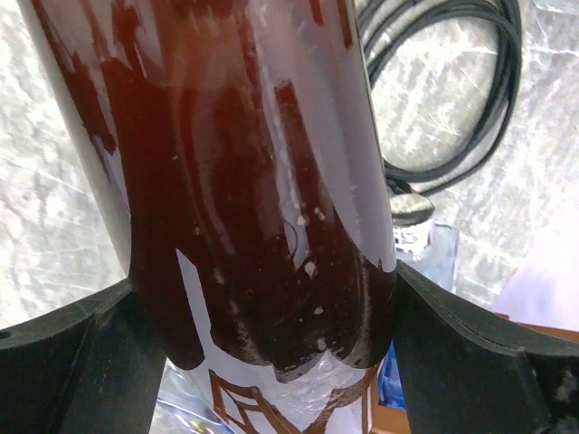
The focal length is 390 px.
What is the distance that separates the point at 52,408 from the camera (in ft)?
0.226

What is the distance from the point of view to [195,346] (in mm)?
90

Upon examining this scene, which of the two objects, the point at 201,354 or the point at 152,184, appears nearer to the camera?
the point at 152,184

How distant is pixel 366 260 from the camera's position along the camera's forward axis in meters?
0.092

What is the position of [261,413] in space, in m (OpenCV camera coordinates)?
(-0.008, 0.053, 0.105)

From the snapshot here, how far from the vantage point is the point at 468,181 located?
359 mm

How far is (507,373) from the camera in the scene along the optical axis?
5.6cm

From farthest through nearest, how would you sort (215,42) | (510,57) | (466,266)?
(466,266) > (510,57) > (215,42)

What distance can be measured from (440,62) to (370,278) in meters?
0.241

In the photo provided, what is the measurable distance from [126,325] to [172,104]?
61 millimetres

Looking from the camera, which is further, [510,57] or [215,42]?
[510,57]

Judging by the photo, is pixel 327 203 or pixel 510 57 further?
pixel 510 57

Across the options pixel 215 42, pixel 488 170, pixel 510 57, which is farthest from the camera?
pixel 488 170

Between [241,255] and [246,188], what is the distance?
0.044ft

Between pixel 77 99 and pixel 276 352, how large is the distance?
63mm

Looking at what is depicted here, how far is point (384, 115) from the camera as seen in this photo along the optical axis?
28.7 centimetres

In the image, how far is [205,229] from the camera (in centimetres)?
7.1

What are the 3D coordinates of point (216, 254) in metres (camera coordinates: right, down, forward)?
(-0.014, 0.007, 0.074)

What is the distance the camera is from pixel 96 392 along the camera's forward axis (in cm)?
8.3

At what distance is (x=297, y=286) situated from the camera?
0.081 metres

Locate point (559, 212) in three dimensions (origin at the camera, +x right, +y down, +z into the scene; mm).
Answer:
(312, -6, 444)

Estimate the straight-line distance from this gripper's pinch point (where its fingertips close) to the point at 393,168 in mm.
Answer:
187

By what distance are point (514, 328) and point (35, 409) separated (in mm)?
88

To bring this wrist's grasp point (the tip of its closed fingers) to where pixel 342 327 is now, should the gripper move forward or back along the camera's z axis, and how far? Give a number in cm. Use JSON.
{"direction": "back", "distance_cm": 5.7}

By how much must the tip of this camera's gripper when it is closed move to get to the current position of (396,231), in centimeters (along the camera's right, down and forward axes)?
(6.8, -0.9, 9.0)

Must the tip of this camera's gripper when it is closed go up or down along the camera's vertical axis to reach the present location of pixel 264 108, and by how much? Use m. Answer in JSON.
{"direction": "up", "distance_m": 0.036}

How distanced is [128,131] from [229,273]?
0.102 ft
